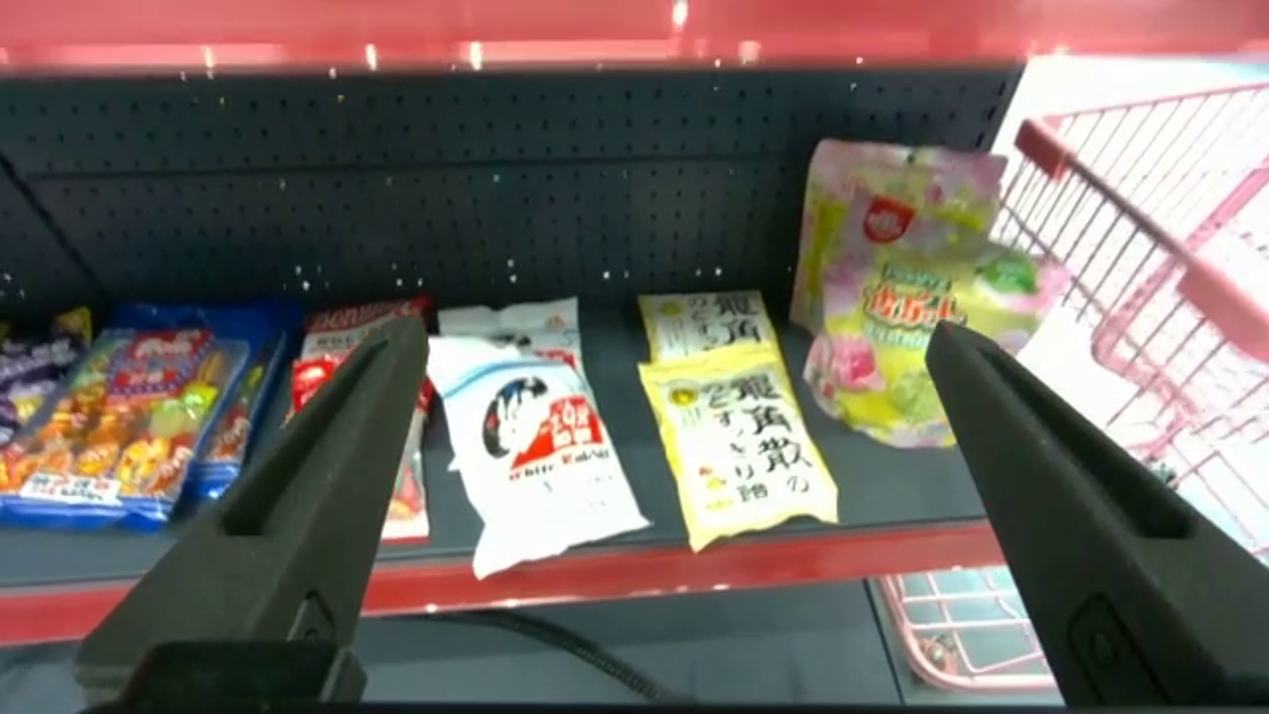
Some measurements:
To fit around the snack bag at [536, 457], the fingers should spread 11.7cm.
